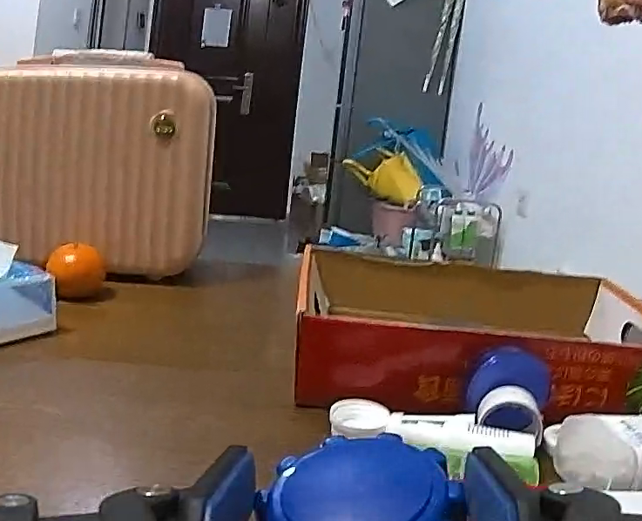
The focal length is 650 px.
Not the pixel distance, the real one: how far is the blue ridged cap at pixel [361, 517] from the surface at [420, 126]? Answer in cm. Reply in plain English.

About 325.1 cm, straight-line.

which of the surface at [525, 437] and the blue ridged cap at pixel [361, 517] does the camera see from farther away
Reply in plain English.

The surface at [525, 437] lies farther out.

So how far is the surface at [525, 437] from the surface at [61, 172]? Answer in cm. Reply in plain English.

Around 55.1 cm, point to point.

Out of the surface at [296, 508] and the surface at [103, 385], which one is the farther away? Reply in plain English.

Probably the surface at [103, 385].

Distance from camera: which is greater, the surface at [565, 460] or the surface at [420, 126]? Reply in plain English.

The surface at [420, 126] sits farther back.

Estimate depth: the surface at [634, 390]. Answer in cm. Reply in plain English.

It's roughly 45.9 cm from the lens.

